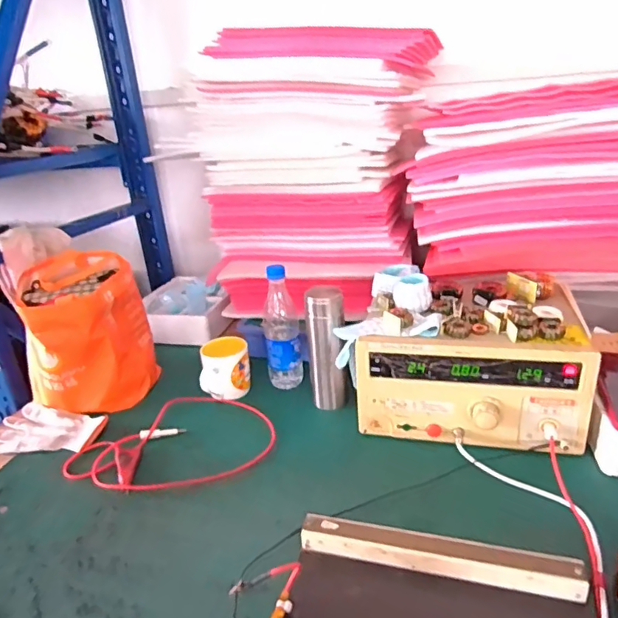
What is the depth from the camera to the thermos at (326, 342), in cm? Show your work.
Edge pixels: (322, 286), (329, 410)
Actual span parallel to the image plane ~ 20.8 cm
Span in the image = sqrt((329 - 322)**2 + (410 - 286)**2) = 124 px
Focal length ~ 490 px
Depth = focal length * actual span / span in the image = 490 * 20.8 / 124 = 82.2 cm
